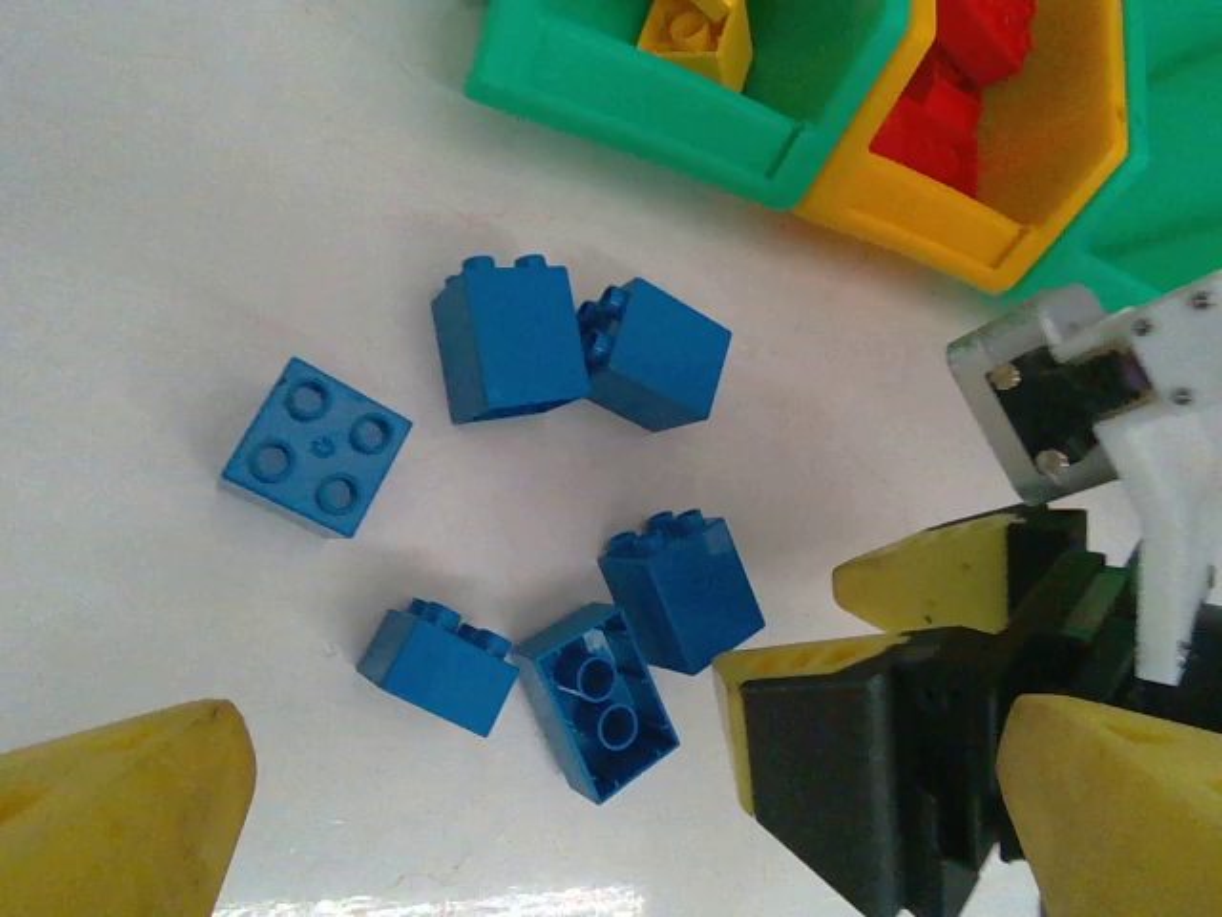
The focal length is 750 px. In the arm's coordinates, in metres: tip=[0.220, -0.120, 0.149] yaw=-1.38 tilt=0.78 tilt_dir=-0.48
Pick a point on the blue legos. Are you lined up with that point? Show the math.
Blue legos: pixel (684, 593)
Where the gripper would land if lowered straight down: (401, 654)
Gap right in the picture ~ 0.083 m
Gap up in the picture ~ 0.012 m
Picture right, in the arm's axes = (cos(yaw), sin(yaw)) = (cos(-1.38), sin(-1.38)) = (0.190, -0.982)
Picture up, in the arm's axes = (-sin(yaw), cos(yaw)) = (0.982, 0.190)
Move = gap right * picture right + gap up * picture up = 0.083 * (0.190, -0.982) + 0.012 * (0.982, 0.190) = (0.028, -0.079) m
New position = tip + move = (0.220, -0.120) + (0.028, -0.079) = (0.248, -0.199) m
Distance to move = sqrt(0.028**2 + (-0.079)**2) = 0.084 m
Lined up (within 0.02 m)? 0.084 >= 0.02, so no
